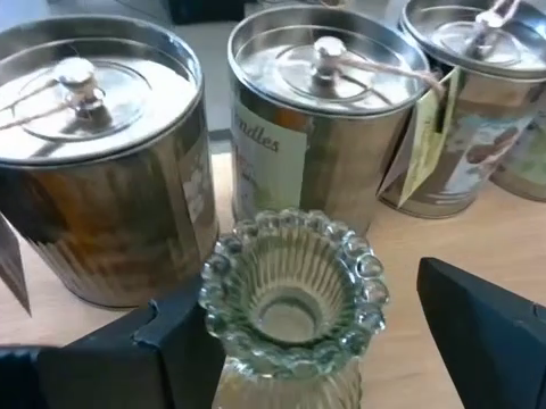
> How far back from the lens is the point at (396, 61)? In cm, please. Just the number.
14.3
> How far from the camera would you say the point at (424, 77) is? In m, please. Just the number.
0.126
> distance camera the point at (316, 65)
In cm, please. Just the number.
13.8
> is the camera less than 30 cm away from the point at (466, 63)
Yes
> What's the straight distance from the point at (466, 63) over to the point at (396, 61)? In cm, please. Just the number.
2.6
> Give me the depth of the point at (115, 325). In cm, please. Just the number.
6.7
